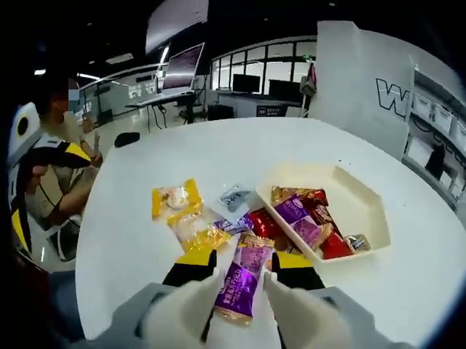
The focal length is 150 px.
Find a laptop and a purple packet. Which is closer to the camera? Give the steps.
Laptop: at (178, 81), depth: about 58.1 cm
Purple packet: at (243, 225), depth: about 17.0 cm
Comparison: 17.0 < 58.1
Answer: purple packet
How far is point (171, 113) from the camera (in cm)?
390.4
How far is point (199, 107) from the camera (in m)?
3.800
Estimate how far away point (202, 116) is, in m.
3.749
